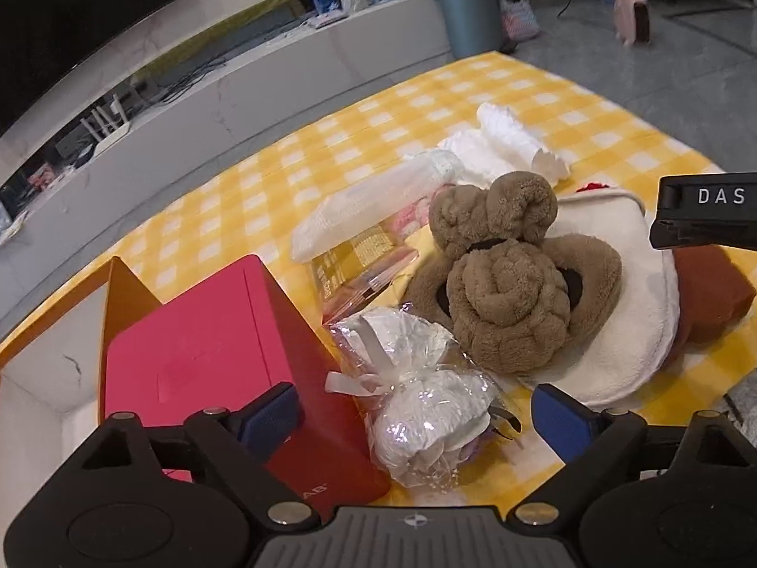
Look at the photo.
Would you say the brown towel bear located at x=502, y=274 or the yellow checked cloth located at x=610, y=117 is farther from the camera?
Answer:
yellow checked cloth
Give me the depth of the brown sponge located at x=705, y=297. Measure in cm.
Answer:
22.4
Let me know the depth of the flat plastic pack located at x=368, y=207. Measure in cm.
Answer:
31.1
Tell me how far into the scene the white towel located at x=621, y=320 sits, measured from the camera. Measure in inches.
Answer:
8.8
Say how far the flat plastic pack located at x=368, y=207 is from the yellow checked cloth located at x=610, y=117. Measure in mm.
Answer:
299
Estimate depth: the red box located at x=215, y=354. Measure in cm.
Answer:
17.6
